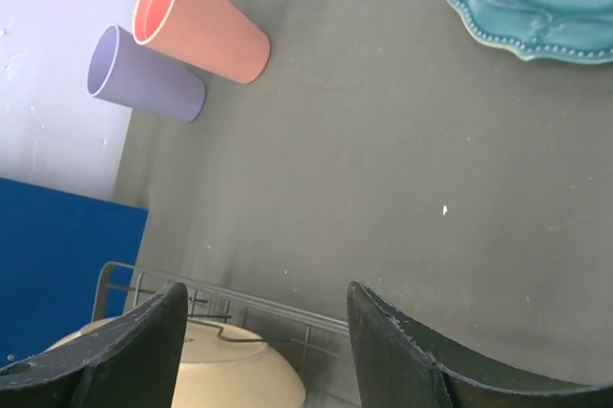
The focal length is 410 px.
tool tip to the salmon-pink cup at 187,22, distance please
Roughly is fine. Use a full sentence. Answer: From the fingertips, the distance to the salmon-pink cup at 187,22 comes to 327 millimetres.
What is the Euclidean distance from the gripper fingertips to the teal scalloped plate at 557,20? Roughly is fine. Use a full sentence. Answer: The Euclidean distance from the gripper fingertips to the teal scalloped plate at 557,20 is 245 millimetres.
